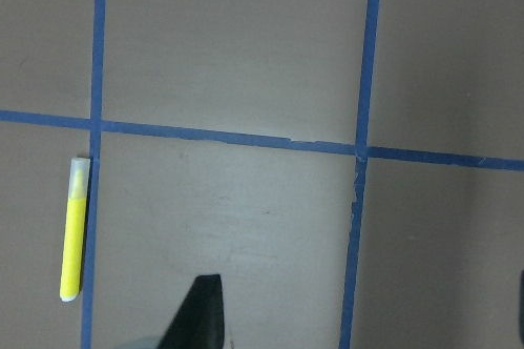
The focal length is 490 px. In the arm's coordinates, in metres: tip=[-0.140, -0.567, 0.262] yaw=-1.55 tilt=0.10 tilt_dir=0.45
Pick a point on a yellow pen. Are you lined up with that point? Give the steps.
Yellow pen: at (77, 205)
Where the gripper would land: (359, 165)
Offset right in the image: about -0.255 m
Offset up in the image: about -0.031 m
Image right, in the arm's axes = (cos(yaw), sin(yaw)) = (cos(-1.55), sin(-1.55)) = (0.021, -1.000)
Image up, in the arm's axes = (-sin(yaw), cos(yaw)) = (1.000, 0.021)
Move = offset right * image right + offset up * image up = -0.255 * (0.021, -1.000) + (-0.031) * (1.000, 0.021) = (-0.036, 0.254) m
Goal = tip + move = (-0.140, -0.567) + (-0.036, 0.254) = (-0.176, -0.313) m
Distance to move = sqrt((-0.036)^2 + 0.254^2) = 0.257 m
Lined up (within 0.02 m)? 0.257 >= 0.02, so no
